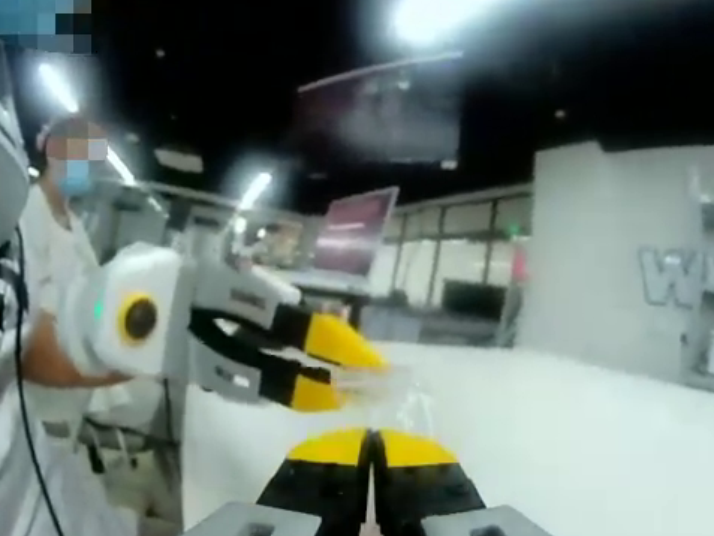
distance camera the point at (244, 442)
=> Roughly 213 mm from the viewpoint.
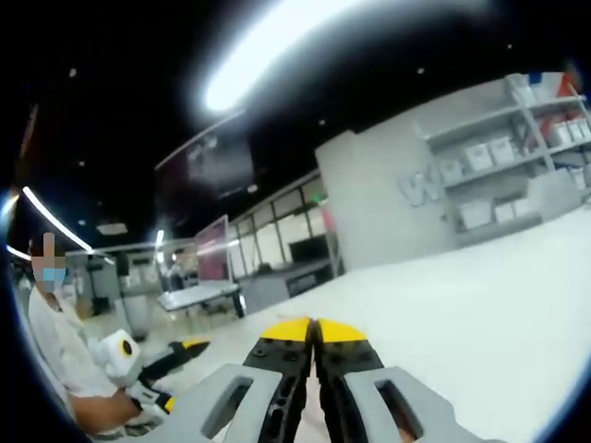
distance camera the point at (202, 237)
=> Roughly 791 mm from the viewpoint.
